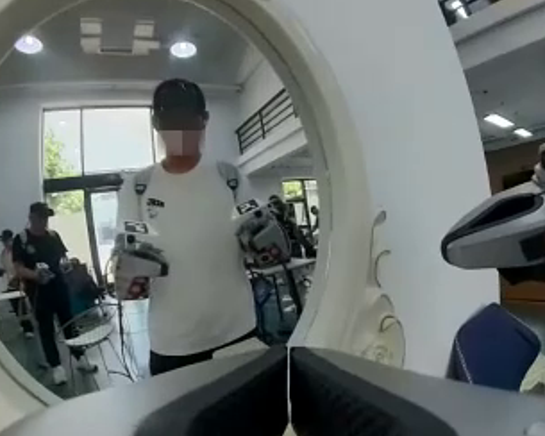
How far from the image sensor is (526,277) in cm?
17.2

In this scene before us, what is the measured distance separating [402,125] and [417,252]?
0.249m

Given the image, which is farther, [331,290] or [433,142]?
[433,142]

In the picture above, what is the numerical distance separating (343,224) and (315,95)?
0.185 meters

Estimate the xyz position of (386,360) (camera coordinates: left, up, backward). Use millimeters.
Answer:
(-172, -215, -359)

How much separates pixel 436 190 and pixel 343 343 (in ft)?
1.375

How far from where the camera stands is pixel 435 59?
64.9 centimetres

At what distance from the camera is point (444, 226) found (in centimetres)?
55.8

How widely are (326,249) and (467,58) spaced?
317.1cm

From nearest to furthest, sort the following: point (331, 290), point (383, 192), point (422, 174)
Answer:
1. point (331, 290)
2. point (383, 192)
3. point (422, 174)

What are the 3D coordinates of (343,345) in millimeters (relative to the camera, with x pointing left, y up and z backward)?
(-94, -170, -331)

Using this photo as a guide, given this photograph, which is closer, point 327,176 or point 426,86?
point 327,176

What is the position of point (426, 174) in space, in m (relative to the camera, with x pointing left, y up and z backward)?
(-0.325, 0.094, -0.520)

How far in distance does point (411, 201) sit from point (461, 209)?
29.4 cm

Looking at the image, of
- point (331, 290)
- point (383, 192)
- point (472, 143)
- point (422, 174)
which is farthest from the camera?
point (472, 143)

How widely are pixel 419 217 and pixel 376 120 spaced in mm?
207

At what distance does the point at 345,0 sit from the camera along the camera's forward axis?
0.429 meters

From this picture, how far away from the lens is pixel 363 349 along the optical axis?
0.353 meters

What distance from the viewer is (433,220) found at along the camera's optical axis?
1.720ft

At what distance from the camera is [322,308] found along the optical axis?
345 millimetres

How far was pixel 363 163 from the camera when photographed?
38.1cm

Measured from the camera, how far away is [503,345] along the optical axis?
59.9 cm

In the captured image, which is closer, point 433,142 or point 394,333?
point 394,333
